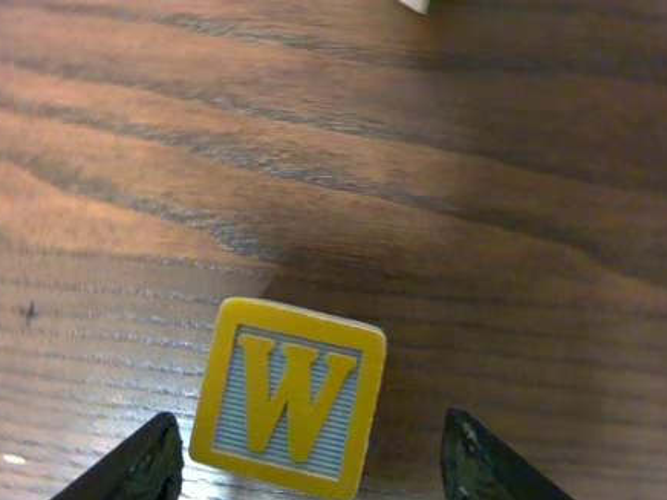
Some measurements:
whats the distance gripper tips -> the yellow block at (292, 381)
approx. 2.0 centimetres
